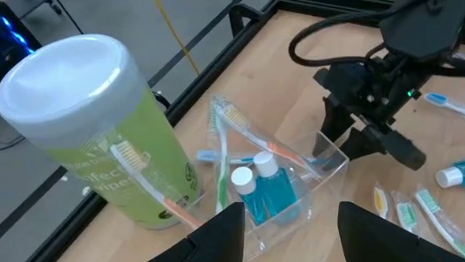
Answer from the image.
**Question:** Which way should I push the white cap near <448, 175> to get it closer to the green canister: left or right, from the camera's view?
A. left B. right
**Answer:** A

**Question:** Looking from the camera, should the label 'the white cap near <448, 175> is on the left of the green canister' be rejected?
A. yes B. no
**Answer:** A

